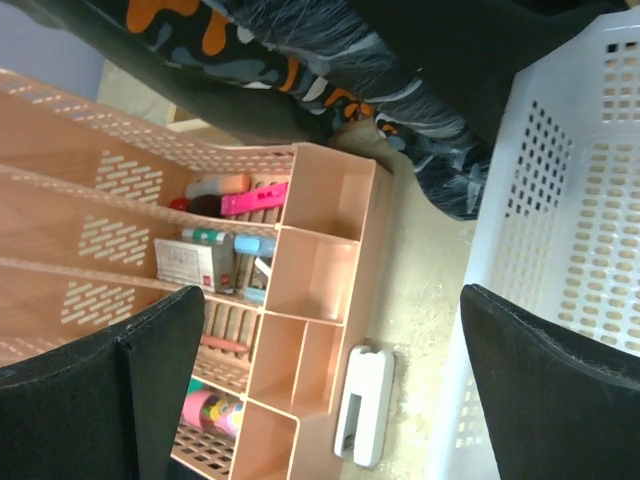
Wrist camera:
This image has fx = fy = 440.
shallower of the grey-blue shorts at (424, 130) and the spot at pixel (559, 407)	The spot at pixel (559, 407)
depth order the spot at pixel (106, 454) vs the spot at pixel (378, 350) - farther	The spot at pixel (378, 350)
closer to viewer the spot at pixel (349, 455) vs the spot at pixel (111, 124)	The spot at pixel (349, 455)
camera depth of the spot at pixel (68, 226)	50 cm
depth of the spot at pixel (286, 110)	38 cm
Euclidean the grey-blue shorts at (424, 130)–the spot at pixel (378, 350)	23 cm
